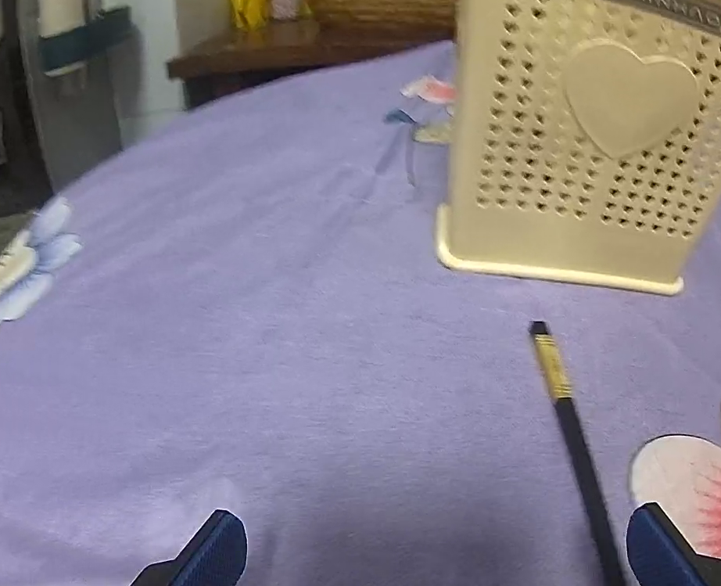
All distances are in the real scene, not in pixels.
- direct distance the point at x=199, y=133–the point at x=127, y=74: 0.631 m.
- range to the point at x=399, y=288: 0.215 m.
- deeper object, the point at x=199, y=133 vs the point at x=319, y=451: The point at x=199, y=133.
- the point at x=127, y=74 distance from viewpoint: 0.805 m.
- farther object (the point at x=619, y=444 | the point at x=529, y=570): The point at x=619, y=444.
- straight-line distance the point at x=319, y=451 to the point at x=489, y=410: 0.062 m.
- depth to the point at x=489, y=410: 0.164 m.
